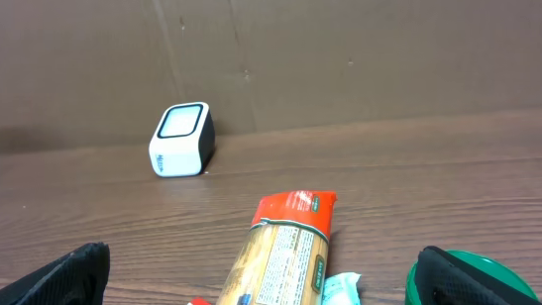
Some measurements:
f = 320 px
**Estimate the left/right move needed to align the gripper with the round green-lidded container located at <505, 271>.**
13.9 cm right, more or less.

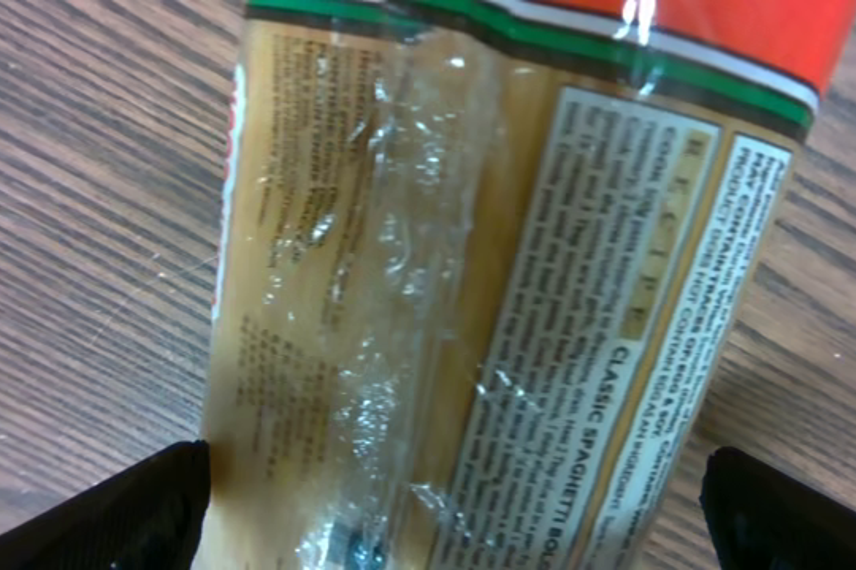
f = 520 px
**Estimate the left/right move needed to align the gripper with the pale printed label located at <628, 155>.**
1.9 cm right, more or less.

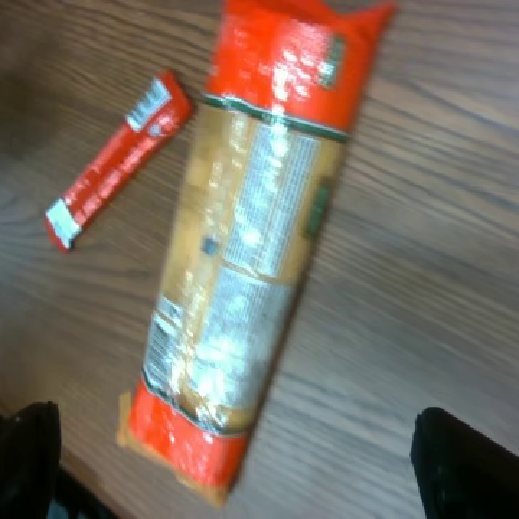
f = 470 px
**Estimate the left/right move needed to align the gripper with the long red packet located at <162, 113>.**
5.0 cm left, more or less.

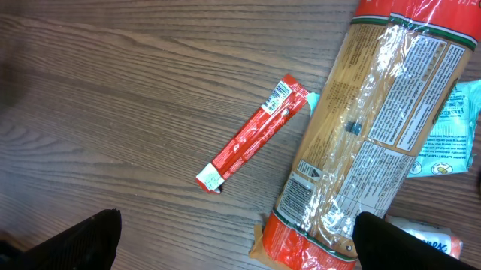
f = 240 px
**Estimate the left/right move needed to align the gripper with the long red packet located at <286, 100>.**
4.6 cm right, more or less.

